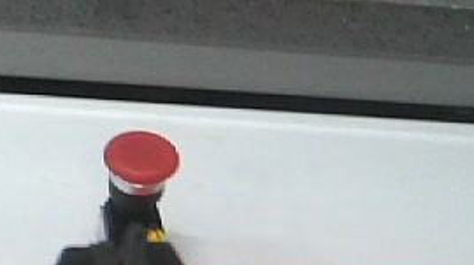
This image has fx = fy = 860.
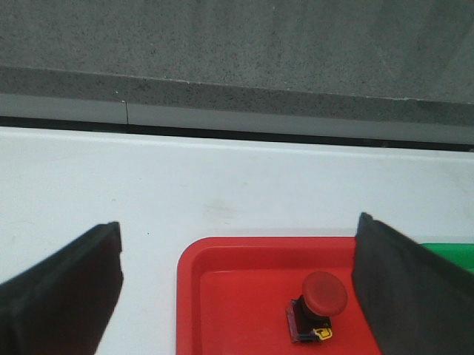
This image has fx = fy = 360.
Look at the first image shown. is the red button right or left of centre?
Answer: Left
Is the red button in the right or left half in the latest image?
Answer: Right
